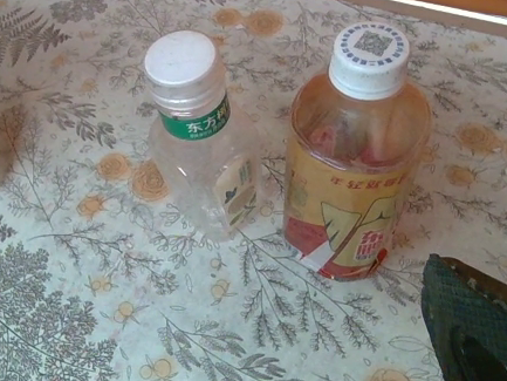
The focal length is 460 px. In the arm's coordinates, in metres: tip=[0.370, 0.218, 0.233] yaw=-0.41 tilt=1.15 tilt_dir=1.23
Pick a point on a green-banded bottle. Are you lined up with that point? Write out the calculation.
Green-banded bottle: pixel (204, 145)
Going straight down, the gripper lands: below the image
Offset right in the image ≈ -0.016 m
Offset up in the image ≈ 0.119 m
Image right, in the arm's axes = (cos(yaw), sin(yaw)) = (cos(-0.41), sin(-0.41)) = (0.917, -0.399)
Image up, in the arm's axes = (-sin(yaw), cos(yaw)) = (0.399, 0.917)
Move = offset right · image right + offset up · image up = -0.016 · (0.917, -0.399) + 0.119 · (0.399, 0.917) = (0.033, 0.116) m
Target = tip + move = (0.370, 0.218) + (0.033, 0.116) = (0.403, 0.334) m
Distance to move = √(0.033² + 0.116²) = 0.121 m
Lined up (within 0.02 m)? 0.121 ≥ 0.02, so no
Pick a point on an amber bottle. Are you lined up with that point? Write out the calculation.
Amber bottle: pixel (356, 169)
Going straight down, the gripper lands: below the image
Offset right in the image ≈ 0.056 m
Offset up in the image ≈ 0.078 m
Image right, in the arm's axes = (cos(yaw), sin(yaw)) = (cos(-0.41), sin(-0.41)) = (0.917, -0.399)
Image up, in the arm's axes = (-sin(yaw), cos(yaw)) = (0.399, 0.917)
Move = offset right · image right + offset up · image up = 0.056 · (0.917, -0.399) + 0.078 · (0.399, 0.917) = (0.082, 0.049) m
Target = tip + move = (0.370, 0.218) + (0.082, 0.049) = (0.452, 0.267) m
Distance to move = √(0.082² + 0.049²) = 0.096 m
Lined up (within 0.02 m)? 0.096 ≥ 0.02, so no
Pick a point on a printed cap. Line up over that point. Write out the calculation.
Printed cap: pixel (369, 58)
Going straight down, the gripper lands: below the image
Offset right in the image ≈ 0.060 m
Offset up in the image ≈ 0.097 m
Image right, in the arm's axes = (cos(yaw), sin(yaw)) = (cos(-0.41), sin(-0.41)) = (0.917, -0.399)
Image up, in the arm's axes = (-sin(yaw), cos(yaw)) = (0.399, 0.917)
Move = offset right · image right + offset up · image up = 0.060 · (0.917, -0.399) + 0.097 · (0.399, 0.917) = (0.094, 0.065) m
Target = tip + move = (0.370, 0.218) + (0.094, 0.065) = (0.464, 0.283) m
Distance to move = √(0.094² + 0.065²) = 0.114 m
Lined up to begin with (within 0.02 m)? 0.114 ≥ 0.02, so no
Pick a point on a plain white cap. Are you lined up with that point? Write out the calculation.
Plain white cap: pixel (179, 60)
Going straight down, the gripper lands: below the image
Offset right in the image ≈ -0.018 m
Offset up in the image ≈ 0.133 m
Image right, in the arm's axes = (cos(yaw), sin(yaw)) = (cos(-0.41), sin(-0.41)) = (0.917, -0.399)
Image up, in the arm's axes = (-sin(yaw), cos(yaw)) = (0.399, 0.917)
Move = offset right · image right + offset up · image up = -0.018 · (0.917, -0.399) + 0.133 · (0.399, 0.917) = (0.037, 0.129) m
Target = tip + move = (0.370, 0.218) + (0.037, 0.129) = (0.407, 0.347) m
Distance to move = √(0.037² + 0.129²) = 0.134 m
Lined up (within 0.02 m)? 0.134 ≥ 0.02, so no
